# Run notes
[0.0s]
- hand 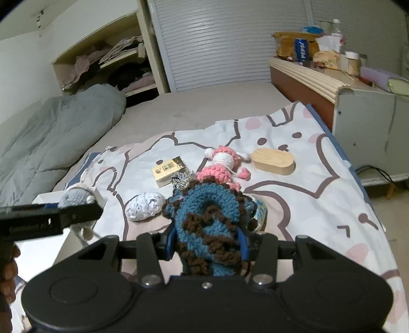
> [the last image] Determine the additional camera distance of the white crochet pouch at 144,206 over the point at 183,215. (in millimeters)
207
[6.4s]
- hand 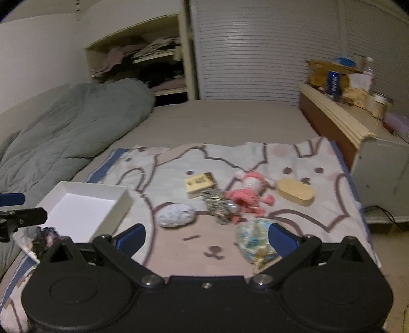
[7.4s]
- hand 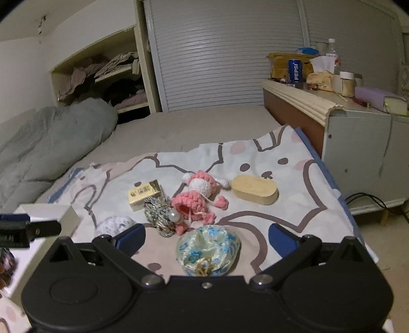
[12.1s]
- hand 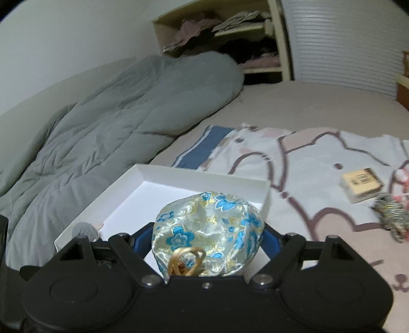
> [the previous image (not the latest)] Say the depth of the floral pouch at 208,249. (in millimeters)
239
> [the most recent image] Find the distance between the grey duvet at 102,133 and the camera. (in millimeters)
461
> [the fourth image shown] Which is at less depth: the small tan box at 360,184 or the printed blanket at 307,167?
small tan box
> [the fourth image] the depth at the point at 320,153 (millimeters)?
362
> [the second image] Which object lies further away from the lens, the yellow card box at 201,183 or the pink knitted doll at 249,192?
yellow card box
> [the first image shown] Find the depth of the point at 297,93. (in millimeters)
546
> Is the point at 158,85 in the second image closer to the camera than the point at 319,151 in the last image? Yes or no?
no
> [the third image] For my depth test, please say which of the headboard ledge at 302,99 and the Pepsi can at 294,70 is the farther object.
Pepsi can
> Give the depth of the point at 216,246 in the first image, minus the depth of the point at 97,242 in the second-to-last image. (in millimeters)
27
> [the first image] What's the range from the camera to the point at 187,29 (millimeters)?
835
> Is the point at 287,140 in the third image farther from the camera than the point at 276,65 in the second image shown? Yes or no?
no
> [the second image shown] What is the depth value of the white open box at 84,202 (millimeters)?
467
